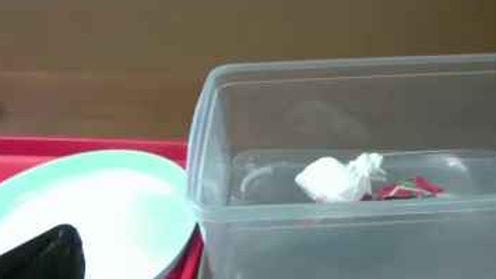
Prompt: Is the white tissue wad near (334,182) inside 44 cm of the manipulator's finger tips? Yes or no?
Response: Yes

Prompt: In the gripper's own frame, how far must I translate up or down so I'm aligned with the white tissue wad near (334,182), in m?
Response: Move the gripper 0.152 m down.

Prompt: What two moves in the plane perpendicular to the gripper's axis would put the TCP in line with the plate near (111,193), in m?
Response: It's 0.164 m left and 0.176 m down in the gripper's frame.

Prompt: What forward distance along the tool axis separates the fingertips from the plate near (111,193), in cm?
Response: Around 23.9 cm forward.

